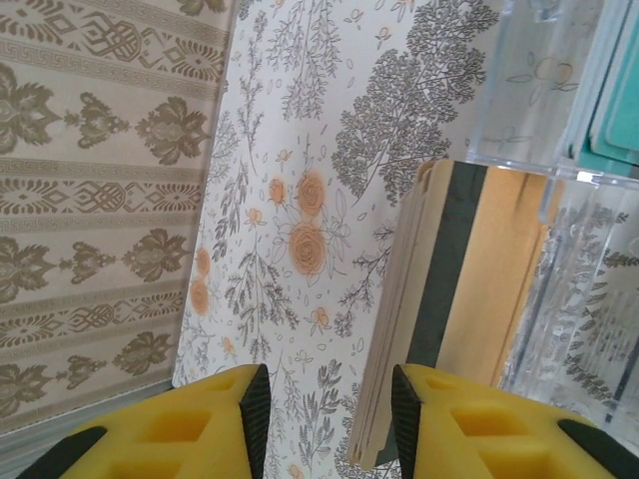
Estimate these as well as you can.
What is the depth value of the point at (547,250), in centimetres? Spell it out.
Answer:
eighteen centimetres
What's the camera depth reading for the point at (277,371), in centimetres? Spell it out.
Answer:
thirty-four centimetres
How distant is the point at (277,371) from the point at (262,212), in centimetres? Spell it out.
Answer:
fourteen centimetres
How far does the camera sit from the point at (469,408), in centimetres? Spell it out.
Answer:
seven centimetres
